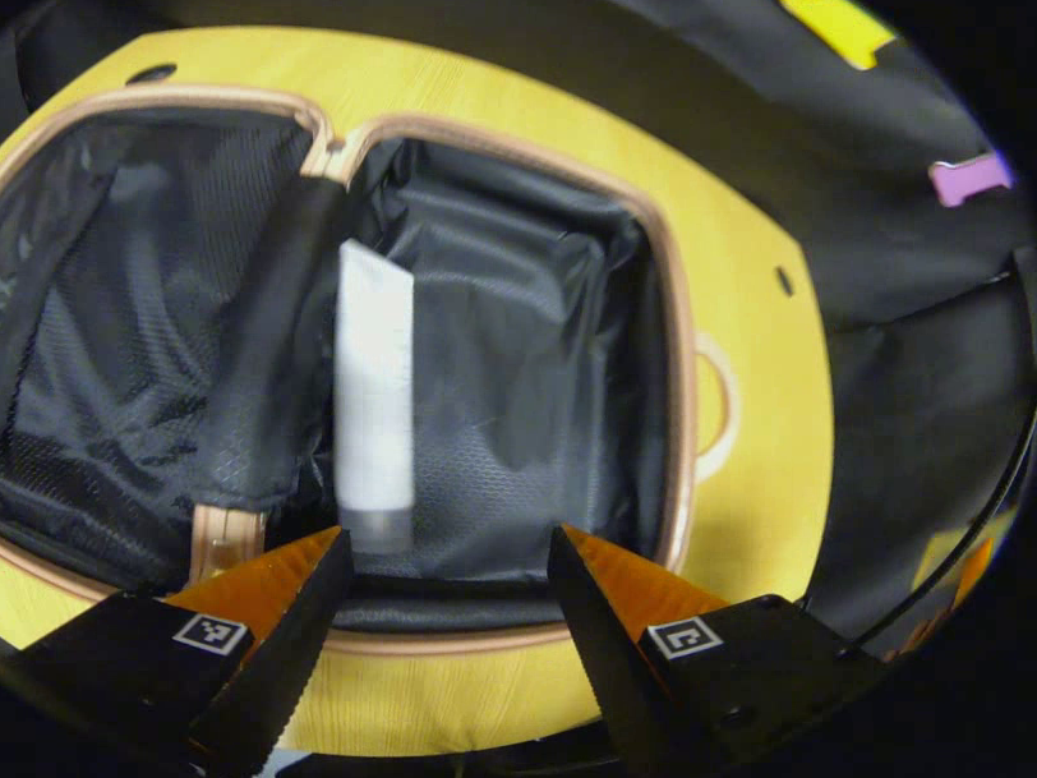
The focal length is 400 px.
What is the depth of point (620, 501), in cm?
22.4
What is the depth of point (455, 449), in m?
0.222
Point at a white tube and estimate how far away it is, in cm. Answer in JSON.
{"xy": [377, 285], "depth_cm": 20.0}
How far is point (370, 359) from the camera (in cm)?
19.2
